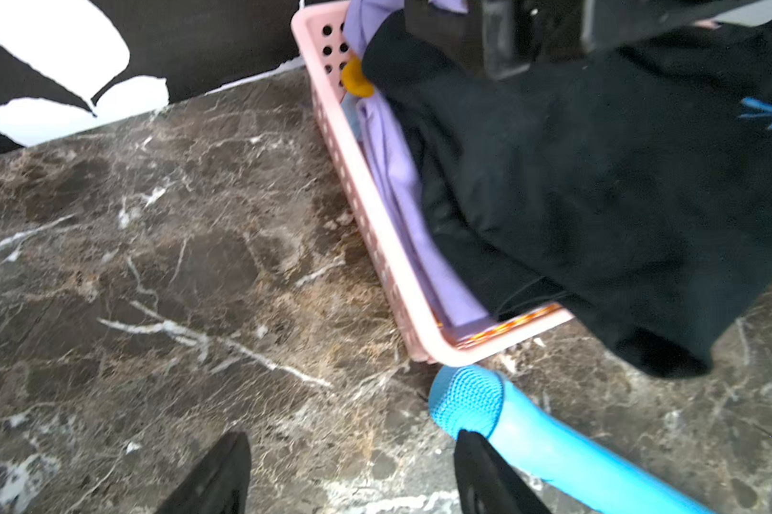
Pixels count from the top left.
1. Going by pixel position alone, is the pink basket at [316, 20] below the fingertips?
No.
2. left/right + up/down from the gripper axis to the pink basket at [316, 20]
Left by 2.6 cm / up by 13.2 cm.
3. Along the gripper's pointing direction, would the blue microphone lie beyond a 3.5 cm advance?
Yes.
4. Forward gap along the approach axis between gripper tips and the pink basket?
23.1 cm.
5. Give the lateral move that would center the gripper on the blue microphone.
Right by 7.1 cm.
